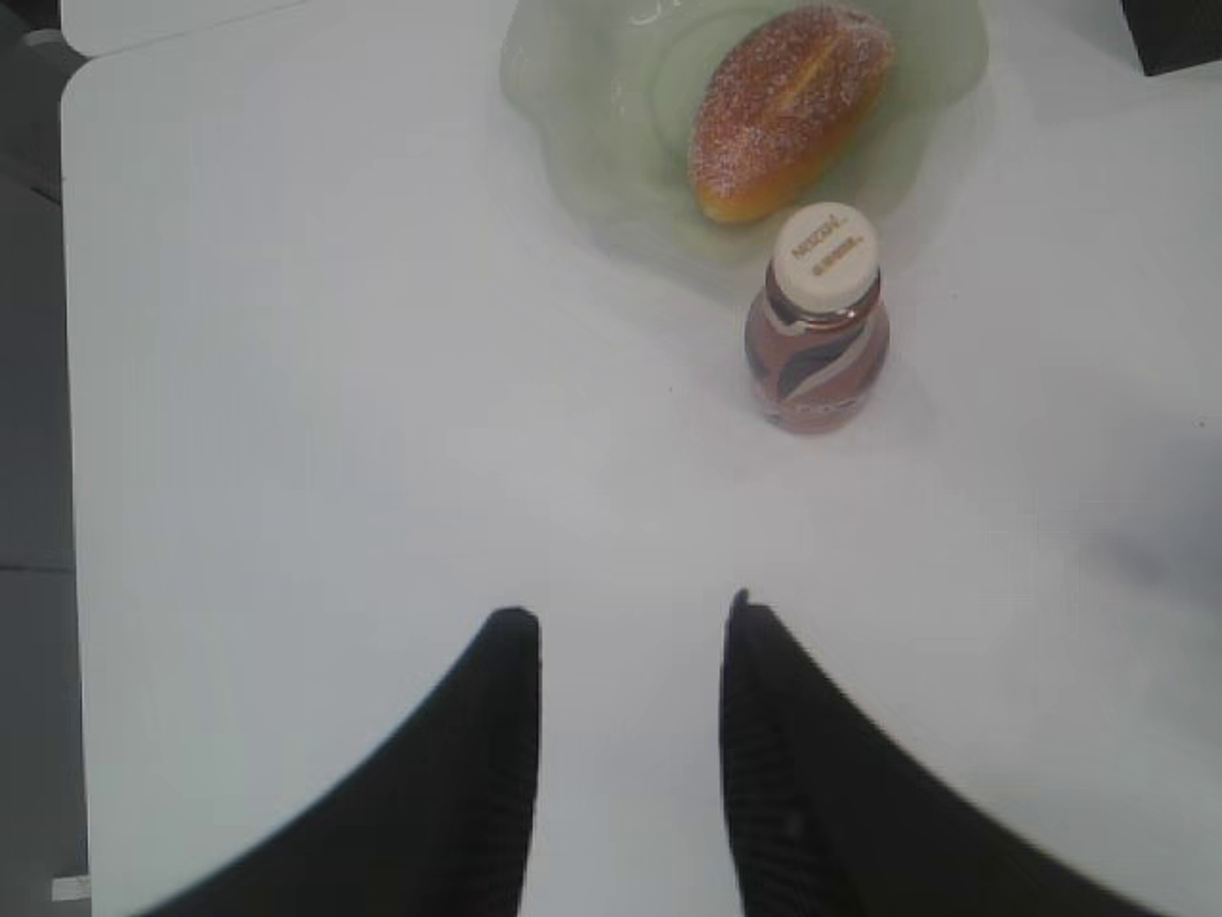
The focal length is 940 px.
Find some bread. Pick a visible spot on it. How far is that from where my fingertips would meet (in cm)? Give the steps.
Where the fingertips would meet: pixel (629, 673), depth: about 12.0 cm
Bread: pixel (791, 94), depth: about 40.8 cm
Ahead = object depth - fingertip depth = 40.8 - 12.0 = 28.8 cm
Right of the fingertips: about 7.5 cm
Down from the fingertips: about -17.5 cm
Straight-line distance = sqrt(ahead^2 + right^2 + down^2) = sqrt(28.8^2 + 7.5^2 + (-17.5)^2) = 34.5 cm
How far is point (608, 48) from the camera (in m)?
0.484
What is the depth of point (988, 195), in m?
0.448
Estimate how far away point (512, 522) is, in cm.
46.0
